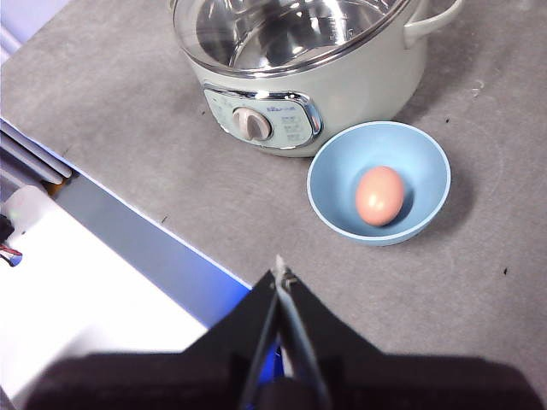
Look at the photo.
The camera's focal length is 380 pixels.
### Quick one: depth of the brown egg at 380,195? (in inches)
13.5

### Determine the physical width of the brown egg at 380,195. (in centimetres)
4.2

